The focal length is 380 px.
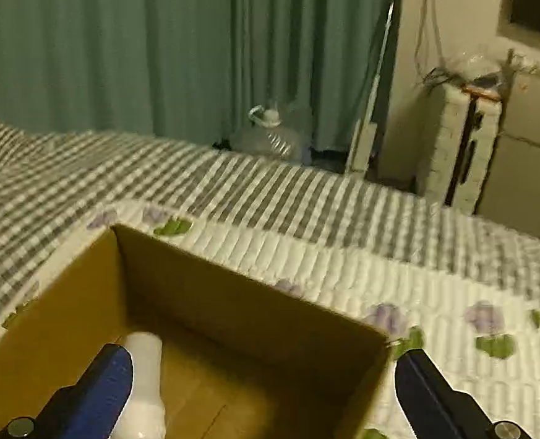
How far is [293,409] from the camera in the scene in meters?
0.276

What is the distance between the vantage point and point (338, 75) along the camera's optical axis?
201.4 cm

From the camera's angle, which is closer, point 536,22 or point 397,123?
point 536,22

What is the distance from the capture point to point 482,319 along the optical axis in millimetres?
331

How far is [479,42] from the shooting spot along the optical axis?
157.5 cm

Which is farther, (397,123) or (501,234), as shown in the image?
(397,123)

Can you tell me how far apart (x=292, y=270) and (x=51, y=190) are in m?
0.319

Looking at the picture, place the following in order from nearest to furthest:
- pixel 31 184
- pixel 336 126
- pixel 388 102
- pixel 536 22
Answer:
1. pixel 31 184
2. pixel 536 22
3. pixel 388 102
4. pixel 336 126

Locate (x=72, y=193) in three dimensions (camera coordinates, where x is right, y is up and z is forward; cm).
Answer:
(-25.0, 3.6, 43.9)

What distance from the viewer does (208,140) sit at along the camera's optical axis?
2.121 metres

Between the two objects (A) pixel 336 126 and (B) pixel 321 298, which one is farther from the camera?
(A) pixel 336 126

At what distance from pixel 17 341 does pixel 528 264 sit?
0.531m

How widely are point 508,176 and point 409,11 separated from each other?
3.135 feet

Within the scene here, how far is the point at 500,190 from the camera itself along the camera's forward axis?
60.77 inches

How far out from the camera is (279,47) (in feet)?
6.689

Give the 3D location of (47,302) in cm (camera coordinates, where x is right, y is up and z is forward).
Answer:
(-15.7, -5.6, 23.2)

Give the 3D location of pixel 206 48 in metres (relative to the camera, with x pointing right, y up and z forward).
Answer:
(-0.326, 0.901, 1.849)

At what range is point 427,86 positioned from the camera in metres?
1.806

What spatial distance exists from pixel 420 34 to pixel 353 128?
68.7 cm

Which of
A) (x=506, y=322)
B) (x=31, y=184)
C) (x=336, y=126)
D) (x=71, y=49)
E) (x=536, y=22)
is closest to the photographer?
(x=506, y=322)

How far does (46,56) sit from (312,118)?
149.8 cm

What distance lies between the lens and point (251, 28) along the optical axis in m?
2.008

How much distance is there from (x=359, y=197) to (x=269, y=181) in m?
0.123
